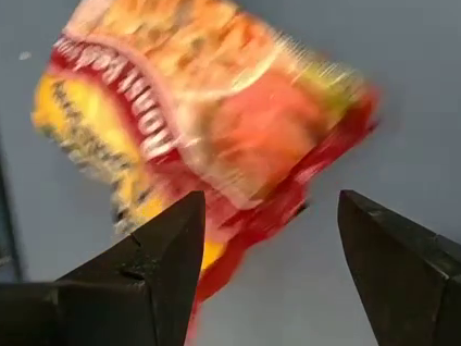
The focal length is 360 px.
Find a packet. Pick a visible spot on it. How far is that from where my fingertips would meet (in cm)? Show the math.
Where the fingertips would meet: at (280, 212), depth ≈ 10.9 cm
Packet: at (189, 102), depth ≈ 10.9 cm
Ahead = object depth − fingertip depth = 10.9 − 10.9 = 0.0 cm
Right of the fingertips ≈ -2.8 cm
Down from the fingertips ≈ -3.3 cm
Distance = √(ahead² + right² + down²) = √(0.0² + (-2.8)² + (-3.3)²) = 4.3 cm
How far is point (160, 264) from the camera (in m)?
0.065
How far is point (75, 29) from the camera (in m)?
0.140
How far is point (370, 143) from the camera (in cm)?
13.0
